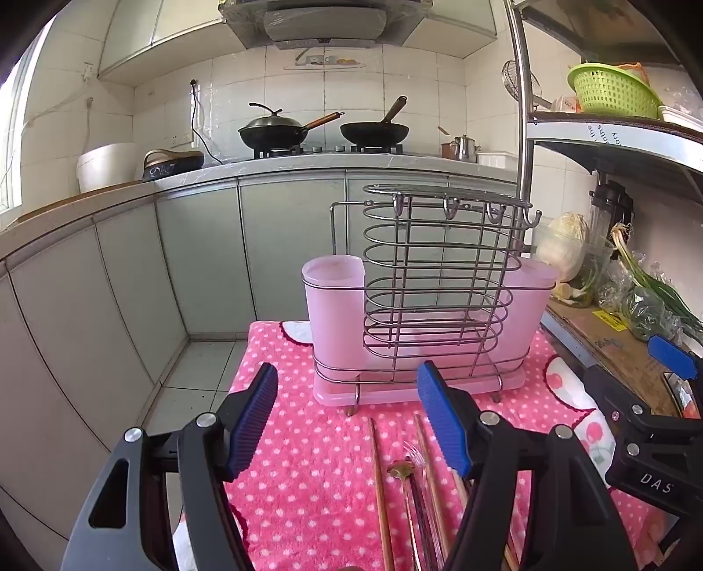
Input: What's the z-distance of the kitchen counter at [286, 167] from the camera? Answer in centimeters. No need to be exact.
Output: About 85 cm from the camera.
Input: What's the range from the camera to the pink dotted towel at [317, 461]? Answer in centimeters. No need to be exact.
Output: That's 24 cm.
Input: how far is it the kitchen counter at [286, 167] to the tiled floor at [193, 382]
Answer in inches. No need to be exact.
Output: It's about 35 in.
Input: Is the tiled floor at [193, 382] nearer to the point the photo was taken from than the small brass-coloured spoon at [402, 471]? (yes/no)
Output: no
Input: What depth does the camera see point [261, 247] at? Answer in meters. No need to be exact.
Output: Point [261, 247] sits about 0.98 m away.
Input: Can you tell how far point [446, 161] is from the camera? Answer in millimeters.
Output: Roughly 878 mm.
